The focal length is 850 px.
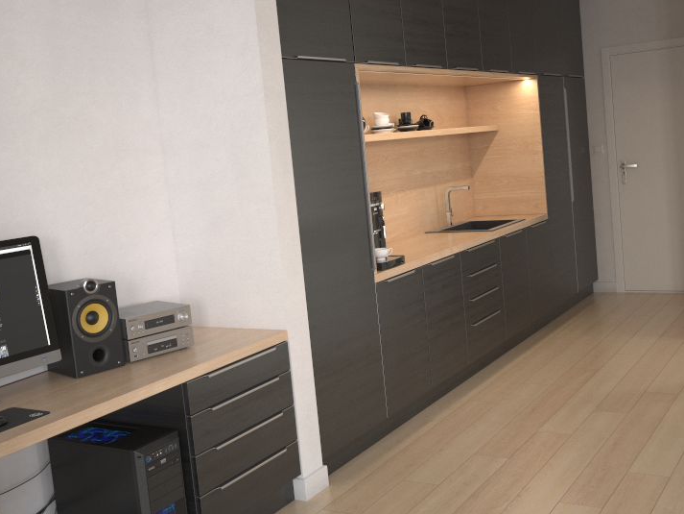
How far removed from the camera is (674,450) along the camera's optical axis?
383 cm

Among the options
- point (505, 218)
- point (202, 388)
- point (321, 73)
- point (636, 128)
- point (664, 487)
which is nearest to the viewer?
point (202, 388)

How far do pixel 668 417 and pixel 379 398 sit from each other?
57.3 inches

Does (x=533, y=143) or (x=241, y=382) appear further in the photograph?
(x=533, y=143)

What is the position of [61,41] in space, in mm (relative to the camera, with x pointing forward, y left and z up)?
(3404, 1113, 856)

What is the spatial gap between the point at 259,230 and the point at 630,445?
199 cm

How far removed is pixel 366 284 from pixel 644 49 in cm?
413

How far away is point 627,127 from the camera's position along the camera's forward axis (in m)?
7.16

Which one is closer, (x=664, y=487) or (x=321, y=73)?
(x=664, y=487)

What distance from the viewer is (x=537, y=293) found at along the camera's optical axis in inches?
244

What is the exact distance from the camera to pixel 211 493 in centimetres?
324

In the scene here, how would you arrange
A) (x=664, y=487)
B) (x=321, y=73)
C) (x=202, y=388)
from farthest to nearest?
1. (x=321, y=73)
2. (x=664, y=487)
3. (x=202, y=388)

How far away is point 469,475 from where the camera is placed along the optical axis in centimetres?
381

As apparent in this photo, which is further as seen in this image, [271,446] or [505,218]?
[505,218]

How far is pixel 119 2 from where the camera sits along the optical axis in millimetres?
3653

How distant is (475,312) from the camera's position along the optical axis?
5268 mm

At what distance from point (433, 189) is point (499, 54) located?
107 cm

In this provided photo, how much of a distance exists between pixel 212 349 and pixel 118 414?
429mm

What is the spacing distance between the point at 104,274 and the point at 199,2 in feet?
3.99

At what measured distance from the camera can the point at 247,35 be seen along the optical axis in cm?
351

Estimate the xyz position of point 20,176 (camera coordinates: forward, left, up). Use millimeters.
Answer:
(3248, 1208, 305)

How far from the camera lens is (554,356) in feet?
18.3

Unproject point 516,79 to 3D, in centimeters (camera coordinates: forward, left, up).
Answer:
(622, -130, 132)
